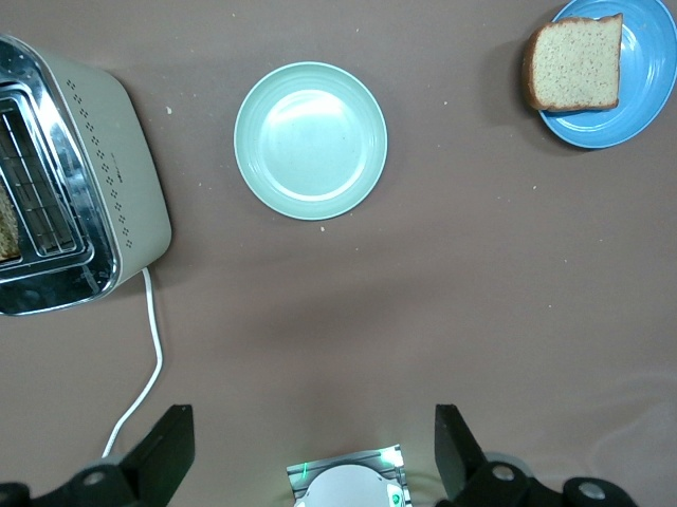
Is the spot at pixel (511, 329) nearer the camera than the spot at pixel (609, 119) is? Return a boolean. False
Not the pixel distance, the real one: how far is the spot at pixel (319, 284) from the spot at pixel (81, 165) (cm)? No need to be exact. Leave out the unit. 34
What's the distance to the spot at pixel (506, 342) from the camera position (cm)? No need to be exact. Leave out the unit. 66
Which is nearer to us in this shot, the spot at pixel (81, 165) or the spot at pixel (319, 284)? spot at pixel (81, 165)
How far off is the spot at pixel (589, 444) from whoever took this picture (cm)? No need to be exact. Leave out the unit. 72
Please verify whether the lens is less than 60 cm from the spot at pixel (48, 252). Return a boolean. True
